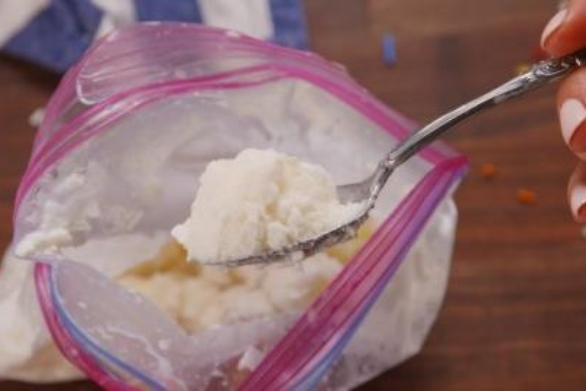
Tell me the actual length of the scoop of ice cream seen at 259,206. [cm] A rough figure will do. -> ~6cm
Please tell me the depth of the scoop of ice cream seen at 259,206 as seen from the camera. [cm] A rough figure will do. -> ~39cm
